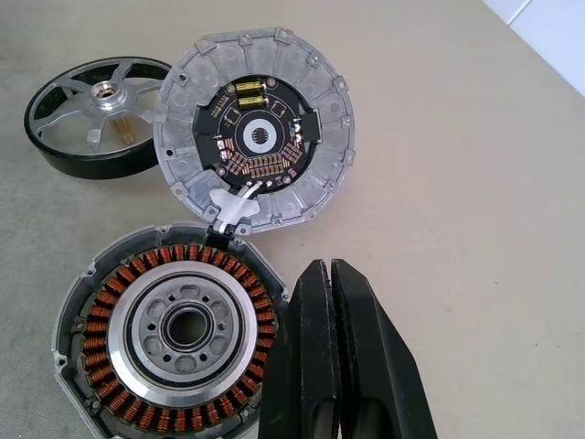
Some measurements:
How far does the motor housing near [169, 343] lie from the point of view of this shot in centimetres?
14.5 centimetres
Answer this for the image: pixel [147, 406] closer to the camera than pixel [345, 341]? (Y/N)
N
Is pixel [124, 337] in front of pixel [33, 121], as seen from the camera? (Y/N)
Y
